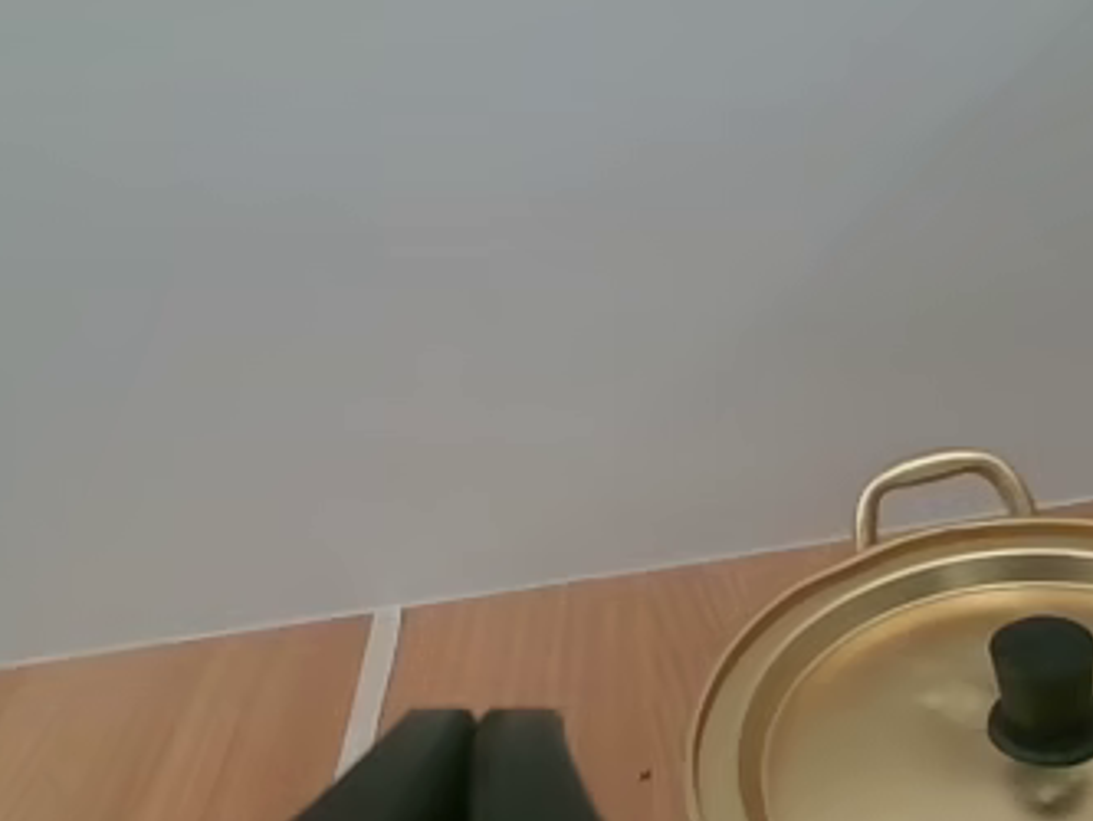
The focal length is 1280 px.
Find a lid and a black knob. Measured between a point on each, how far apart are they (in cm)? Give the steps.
Lid: at (1058, 789), depth ≈ 27.9 cm
Black knob: at (1048, 717), depth ≈ 28.2 cm
Offset in the image plane ≈ 1.5 cm
Depth offset = 28.2 − 27.9 = 0.3 cm
Straight-line distance = √(offset in the image plane² + depth offset²) = √(1.5² + 0.3²) = 1.5 cm
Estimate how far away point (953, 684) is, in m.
0.318
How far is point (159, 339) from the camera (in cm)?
47.1
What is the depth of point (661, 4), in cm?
41.0
